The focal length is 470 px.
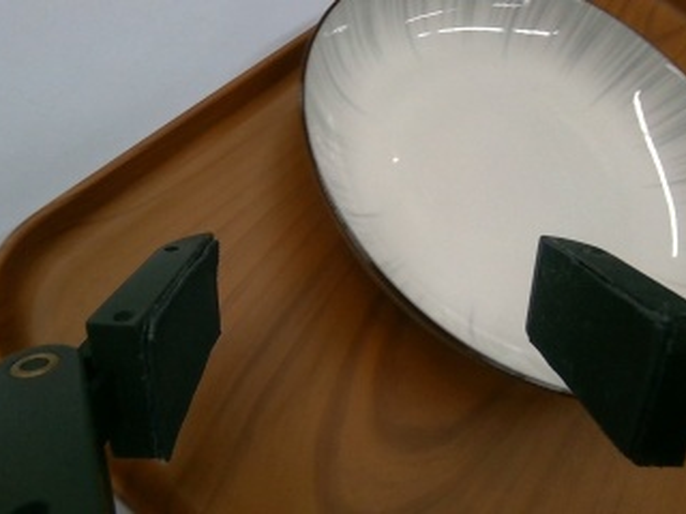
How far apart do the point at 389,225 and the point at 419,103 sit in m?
0.061

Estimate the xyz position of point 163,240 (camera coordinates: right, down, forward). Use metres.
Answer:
(-0.056, -0.005, 0.143)

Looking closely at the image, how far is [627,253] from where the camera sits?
0.611 ft

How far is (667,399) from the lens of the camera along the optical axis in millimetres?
71

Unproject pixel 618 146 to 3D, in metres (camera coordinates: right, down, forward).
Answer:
(0.120, -0.048, 0.206)

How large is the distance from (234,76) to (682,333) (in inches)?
6.64

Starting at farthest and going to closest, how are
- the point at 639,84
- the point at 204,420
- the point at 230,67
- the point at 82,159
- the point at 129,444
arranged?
the point at 639,84
the point at 230,67
the point at 82,159
the point at 204,420
the point at 129,444

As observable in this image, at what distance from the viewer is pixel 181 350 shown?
0.080 meters

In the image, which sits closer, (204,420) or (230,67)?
(204,420)

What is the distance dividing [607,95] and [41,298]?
235mm

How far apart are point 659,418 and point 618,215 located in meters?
0.144

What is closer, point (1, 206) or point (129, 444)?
point (129, 444)

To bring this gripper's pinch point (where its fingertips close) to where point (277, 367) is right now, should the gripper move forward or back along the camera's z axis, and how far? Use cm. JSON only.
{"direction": "forward", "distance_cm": 2.3}

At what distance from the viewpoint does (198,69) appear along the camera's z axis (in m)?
0.179

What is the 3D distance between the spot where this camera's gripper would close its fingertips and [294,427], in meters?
0.050

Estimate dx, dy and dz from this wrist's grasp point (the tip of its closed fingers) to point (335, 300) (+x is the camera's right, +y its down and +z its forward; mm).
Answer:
(-9, 8, 37)

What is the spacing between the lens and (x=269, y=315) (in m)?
0.142

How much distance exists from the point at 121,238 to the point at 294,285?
5.5 cm

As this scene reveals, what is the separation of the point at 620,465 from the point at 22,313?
0.610ft

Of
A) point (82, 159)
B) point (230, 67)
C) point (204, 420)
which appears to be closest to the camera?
point (204, 420)

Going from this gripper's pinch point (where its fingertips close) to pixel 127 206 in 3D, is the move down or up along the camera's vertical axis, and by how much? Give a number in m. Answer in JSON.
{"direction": "up", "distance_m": 0.022}

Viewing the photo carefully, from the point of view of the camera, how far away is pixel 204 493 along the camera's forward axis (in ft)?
0.385

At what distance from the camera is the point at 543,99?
0.686 ft

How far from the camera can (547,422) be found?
0.495 feet

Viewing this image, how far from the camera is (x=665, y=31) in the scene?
278mm

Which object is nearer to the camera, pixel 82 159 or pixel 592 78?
pixel 82 159

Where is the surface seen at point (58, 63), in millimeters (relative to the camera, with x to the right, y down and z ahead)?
(-104, -71, 164)
